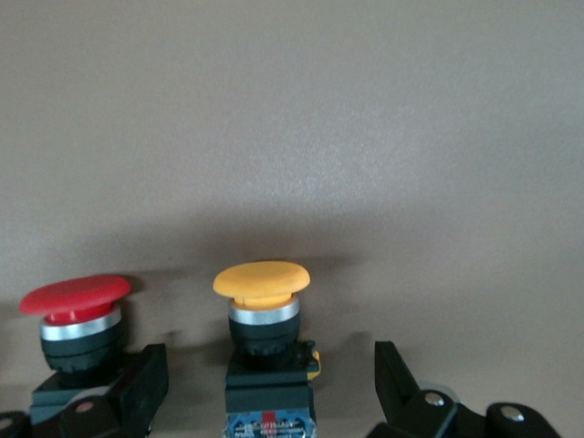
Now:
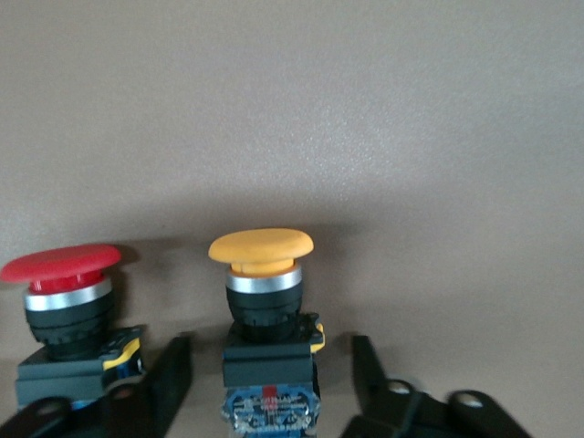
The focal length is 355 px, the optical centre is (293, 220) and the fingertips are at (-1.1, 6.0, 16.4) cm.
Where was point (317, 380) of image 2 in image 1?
[313, 405]
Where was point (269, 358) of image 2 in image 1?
[268, 385]
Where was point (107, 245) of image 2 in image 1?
[117, 277]
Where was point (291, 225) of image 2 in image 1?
[289, 254]
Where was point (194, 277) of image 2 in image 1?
[199, 306]
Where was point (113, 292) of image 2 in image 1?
[123, 321]
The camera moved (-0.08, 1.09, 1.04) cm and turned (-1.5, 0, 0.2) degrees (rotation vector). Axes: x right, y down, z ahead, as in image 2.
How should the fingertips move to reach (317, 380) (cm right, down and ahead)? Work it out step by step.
In image 1: (313, 405)
Lens distortion: small, but the parallax is too slight for a reliable depth
Depth ≈ 14.7 cm
Right of the camera = (x − centre x) × depth / focal length = (317 − 293) × 14.7 / 355 = 1.0 cm
Down from the camera = (y − centre y) × depth / focal length = (380 − 220) × 14.7 / 355 = 6.6 cm
From the fingertips = (right, down, depth) − fingertips = (1.0, 6.6, 14.7) − (-1.1, 6.0, 16.4) = (2.1, 0.6, -1.7) cm
Between the fingers? maybe
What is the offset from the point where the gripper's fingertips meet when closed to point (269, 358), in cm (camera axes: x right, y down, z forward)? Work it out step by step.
In image 1: (268, 385)
Lens distortion: small
With the camera's turn undone = (268, 385) rotated by (1.5, 0, -0.2) degrees = (269, 374)
Disparity in y = 374 − 358 = 16 px
Pixels from centre = 374 − 220 = 154 px
Depth = (focal length × move down − pixels from centre × move ahead) / disparity = (355 × 1.09 − 154 × 1.04) / 16 = (386.95 − 160.16) / 16 = 226.79 / 16 = 14.2 cm
Right of the camera = (x − centre x) × depth / focal length = (269 − 293) × 14.2 / 355 = -1.0 cm
Down from the camera = (y − centre y) × depth / focal length = (358 − 220) × 14.2 / 355 = 5.5 cm
From the fingertips = (right, down, depth) − fingertips = (-1.0, 5.5, 14.2) − (-1.1, 6.0, 16.4) = (0.1, -0.5, -2.2) cm
Between the fingers? yes
